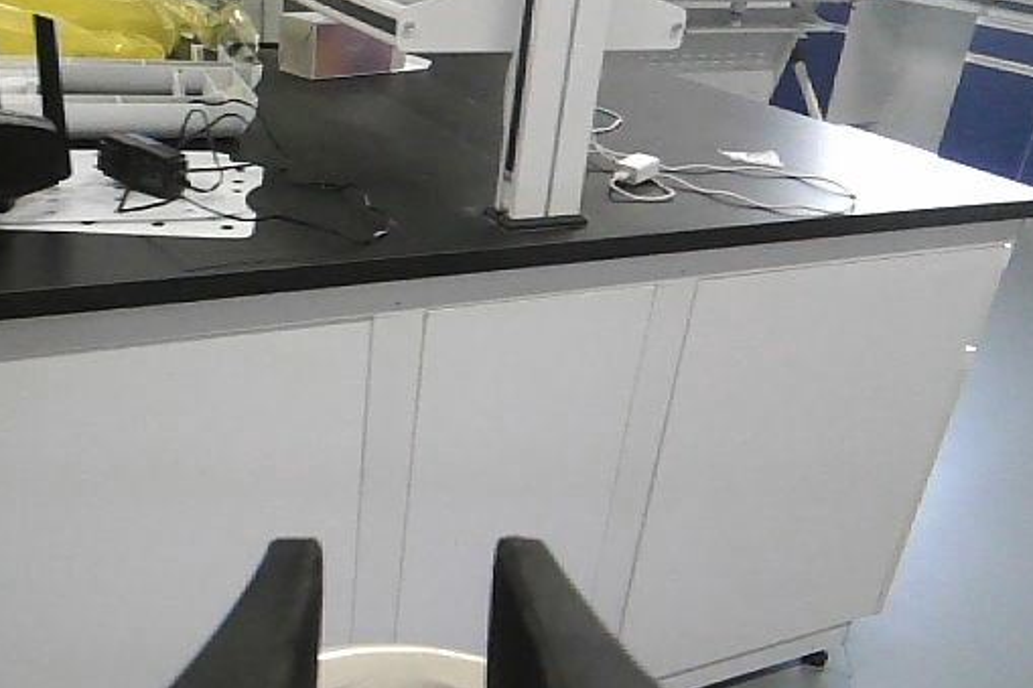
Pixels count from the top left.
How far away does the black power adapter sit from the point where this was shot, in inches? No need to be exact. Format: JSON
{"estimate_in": 43}
